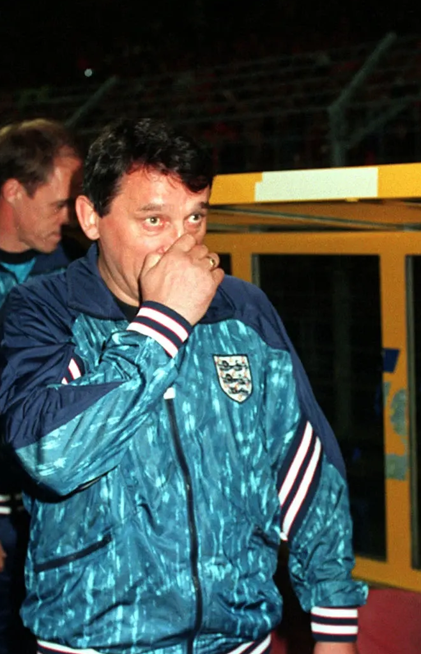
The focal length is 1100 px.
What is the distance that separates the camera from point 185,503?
2080 mm

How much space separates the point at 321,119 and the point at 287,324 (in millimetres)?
4321

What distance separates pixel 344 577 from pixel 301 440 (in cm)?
31

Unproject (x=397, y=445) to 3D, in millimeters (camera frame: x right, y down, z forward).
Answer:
(768, 487, 4538)

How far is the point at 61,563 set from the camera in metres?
2.07

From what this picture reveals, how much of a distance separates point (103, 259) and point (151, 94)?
7338mm

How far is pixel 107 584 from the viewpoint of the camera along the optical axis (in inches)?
80.6

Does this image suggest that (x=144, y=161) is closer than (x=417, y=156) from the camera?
Yes

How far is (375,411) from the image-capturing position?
5279 millimetres

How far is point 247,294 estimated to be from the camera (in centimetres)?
233

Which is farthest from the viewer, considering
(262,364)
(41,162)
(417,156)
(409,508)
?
(417,156)

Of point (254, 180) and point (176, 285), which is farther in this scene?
point (254, 180)

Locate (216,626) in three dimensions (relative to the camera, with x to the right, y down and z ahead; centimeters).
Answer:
(1, 58, 210)

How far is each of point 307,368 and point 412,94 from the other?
3.55 metres

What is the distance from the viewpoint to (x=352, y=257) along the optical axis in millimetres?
6267

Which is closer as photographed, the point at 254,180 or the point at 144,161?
the point at 144,161

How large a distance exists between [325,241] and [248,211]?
638 mm

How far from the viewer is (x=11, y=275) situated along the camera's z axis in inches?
128

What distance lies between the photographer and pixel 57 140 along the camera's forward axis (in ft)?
10.1

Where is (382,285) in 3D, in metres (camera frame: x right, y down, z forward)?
(0.69, -0.16, 4.44)

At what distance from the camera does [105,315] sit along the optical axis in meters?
2.17

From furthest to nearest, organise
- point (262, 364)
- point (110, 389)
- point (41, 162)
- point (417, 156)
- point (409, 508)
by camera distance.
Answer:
point (417, 156)
point (409, 508)
point (41, 162)
point (262, 364)
point (110, 389)

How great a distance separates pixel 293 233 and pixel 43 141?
1879mm
